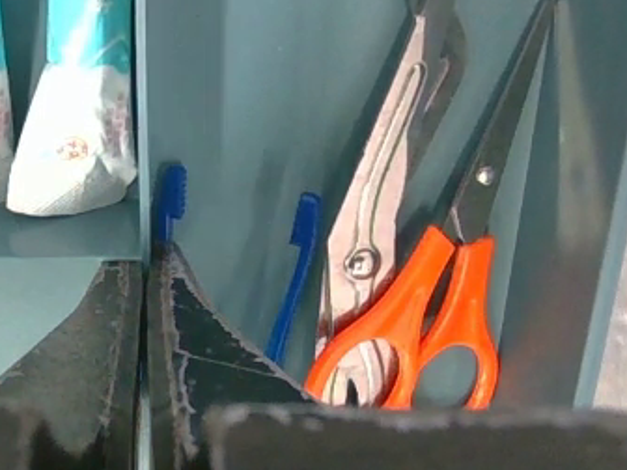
Quick one: how much further out is the spot at pixel (376, 79) than the spot at pixel (131, 247), in centimeters? Number only.
2
the spot at pixel (465, 101) or the spot at pixel (196, 375) nearer to camera
spot at pixel (196, 375)
The spot at pixel (129, 101) further away than the spot at pixel (508, 256)?
no
Checking: how far is the spot at pixel (473, 269) from my camera right now, in centimeters? Number only.
17
For the log: distance between the spot at pixel (376, 79) and the spot at pixel (131, 247), in centimeters? Number only.
6
